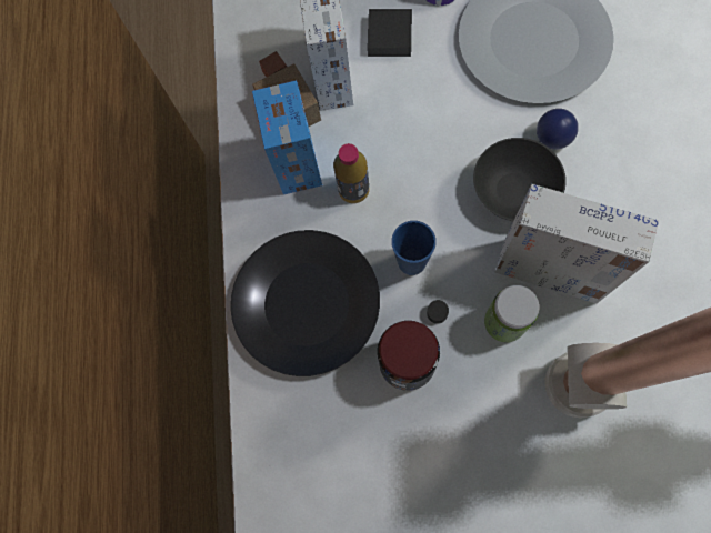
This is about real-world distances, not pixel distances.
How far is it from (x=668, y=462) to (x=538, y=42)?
0.728 metres

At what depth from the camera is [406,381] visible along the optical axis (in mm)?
933

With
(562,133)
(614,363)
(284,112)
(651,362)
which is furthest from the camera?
(562,133)

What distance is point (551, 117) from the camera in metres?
1.084

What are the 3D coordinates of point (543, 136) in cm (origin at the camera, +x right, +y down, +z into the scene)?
(30.8, -21.3, 109.5)

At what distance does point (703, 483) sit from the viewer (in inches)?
38.33

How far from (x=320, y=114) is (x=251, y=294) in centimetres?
34.4

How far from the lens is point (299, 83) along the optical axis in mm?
1129

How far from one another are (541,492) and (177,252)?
1.031 m

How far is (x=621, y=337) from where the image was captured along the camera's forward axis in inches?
40.95

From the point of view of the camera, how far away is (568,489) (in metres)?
0.982

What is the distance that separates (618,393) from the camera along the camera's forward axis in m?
0.863

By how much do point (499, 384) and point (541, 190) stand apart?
0.323 metres

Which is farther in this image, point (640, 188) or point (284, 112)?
point (640, 188)

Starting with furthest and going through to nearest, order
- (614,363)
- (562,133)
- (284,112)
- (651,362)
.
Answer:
(562,133) > (284,112) > (614,363) > (651,362)

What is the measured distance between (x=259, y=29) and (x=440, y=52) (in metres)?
0.336

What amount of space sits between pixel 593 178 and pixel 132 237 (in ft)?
2.880

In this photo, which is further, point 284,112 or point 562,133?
point 562,133

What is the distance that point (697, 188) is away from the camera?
110.1 cm

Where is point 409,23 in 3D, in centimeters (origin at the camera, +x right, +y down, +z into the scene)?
(9.6, -43.1, 119.1)

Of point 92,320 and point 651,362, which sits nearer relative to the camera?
point 651,362

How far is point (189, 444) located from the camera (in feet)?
5.135

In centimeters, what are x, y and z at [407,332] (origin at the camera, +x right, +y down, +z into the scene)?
(7.2, 9.2, 93.4)
